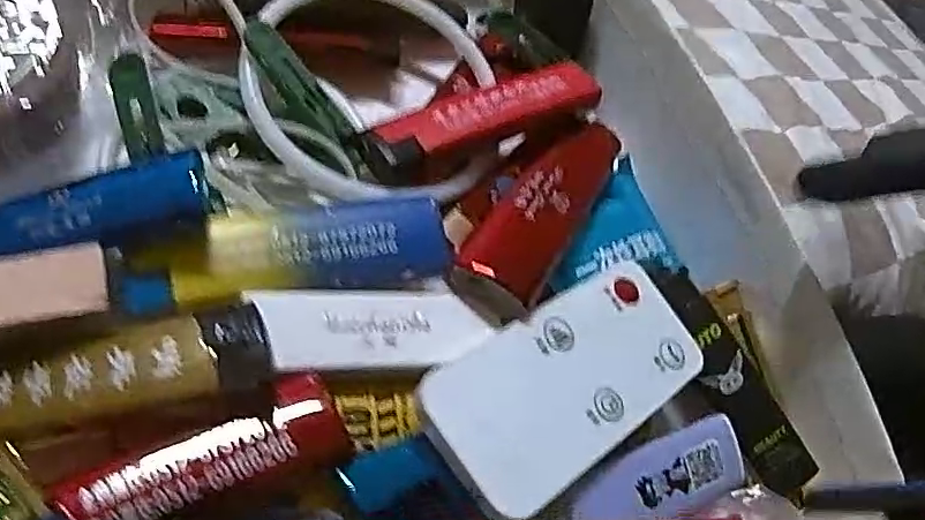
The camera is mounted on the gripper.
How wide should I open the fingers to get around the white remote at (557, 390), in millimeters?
38 millimeters

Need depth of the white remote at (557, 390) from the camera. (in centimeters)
16.6 centimeters

